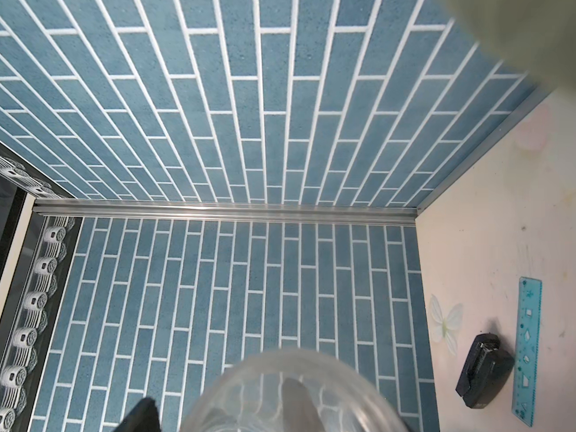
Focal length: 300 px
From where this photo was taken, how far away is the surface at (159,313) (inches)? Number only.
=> 25.5
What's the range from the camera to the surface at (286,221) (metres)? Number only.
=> 0.735
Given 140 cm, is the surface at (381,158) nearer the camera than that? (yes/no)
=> Yes
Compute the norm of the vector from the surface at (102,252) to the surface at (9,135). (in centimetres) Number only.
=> 30.1
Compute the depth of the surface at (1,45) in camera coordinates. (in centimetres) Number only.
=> 34.0
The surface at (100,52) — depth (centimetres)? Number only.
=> 35.7
